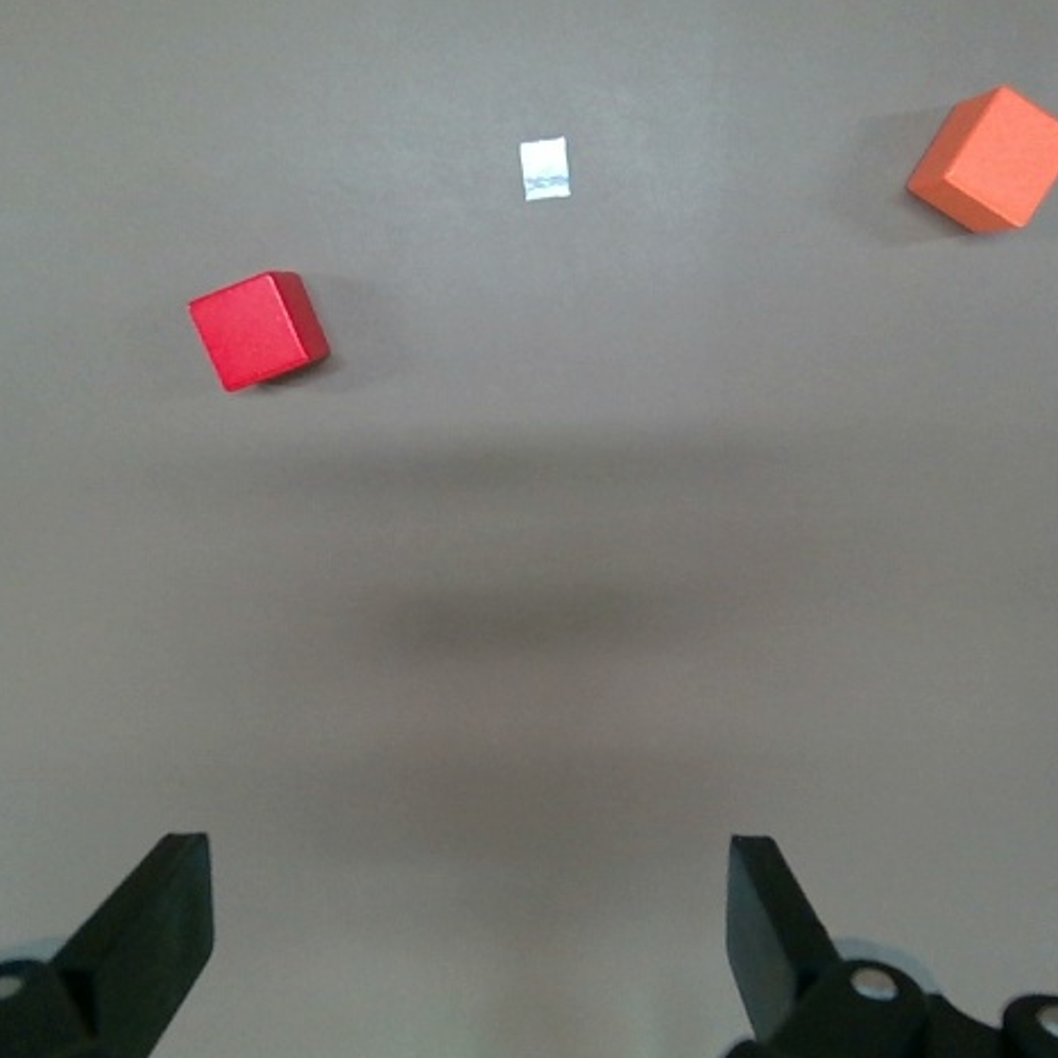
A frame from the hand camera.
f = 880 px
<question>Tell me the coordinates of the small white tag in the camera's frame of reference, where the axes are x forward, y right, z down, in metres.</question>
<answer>(0.475, 0.010, -0.193)</answer>
